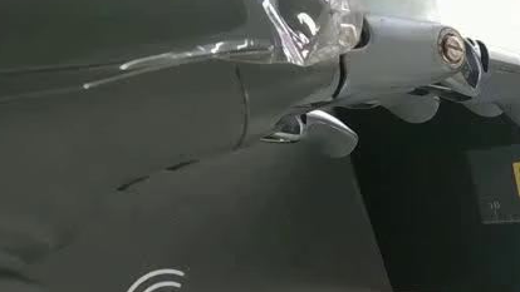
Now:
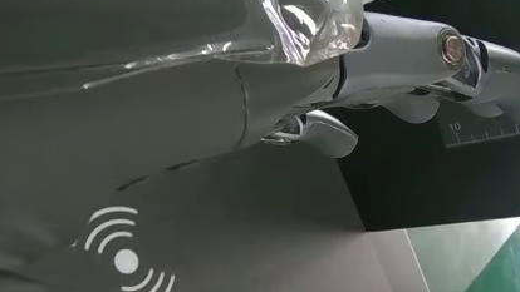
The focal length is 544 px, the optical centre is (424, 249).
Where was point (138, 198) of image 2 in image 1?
[186, 261]
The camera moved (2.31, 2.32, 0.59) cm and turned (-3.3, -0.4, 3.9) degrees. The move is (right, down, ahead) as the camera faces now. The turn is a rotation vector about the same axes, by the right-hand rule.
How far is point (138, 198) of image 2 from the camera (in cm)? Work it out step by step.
Match in image 1: (186, 261)
Lens distortion: small
Without the rotation = (186, 261) rotated by (3.3, 0.4, -3.9) degrees = (191, 246)
Shift in x = 191 − 138 = 53 px
Pixels from centre = 191 − 424 = -233 px
Depth = (focal length × move right − pixels from centre × move ahead) ÷ shift = (544 × 2.31 − (-233) × 0.59) ÷ 53 = (1256.64 − (-137.47)) ÷ 53 = 1394.11 ÷ 53 = 26.3 cm
